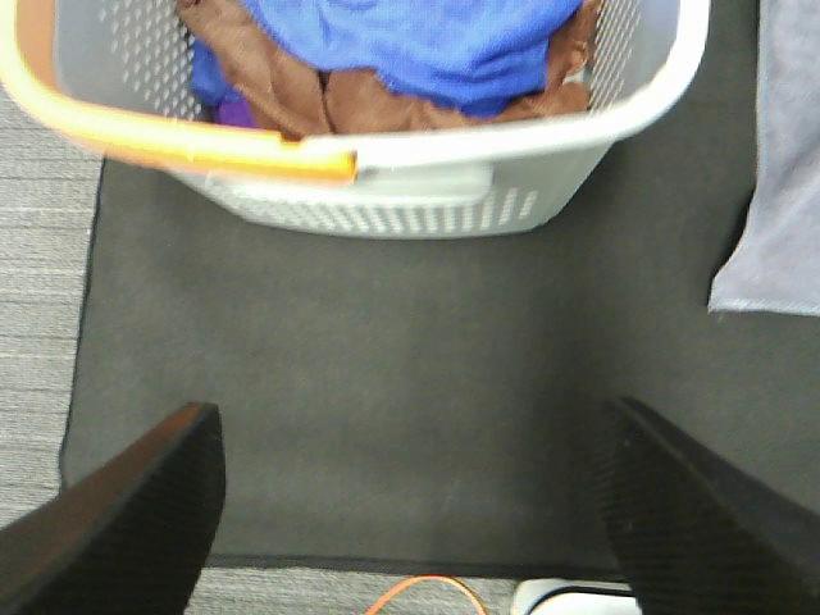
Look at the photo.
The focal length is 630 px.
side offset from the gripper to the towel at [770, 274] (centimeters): 22.3 to the right
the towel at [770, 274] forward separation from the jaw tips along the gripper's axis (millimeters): 257
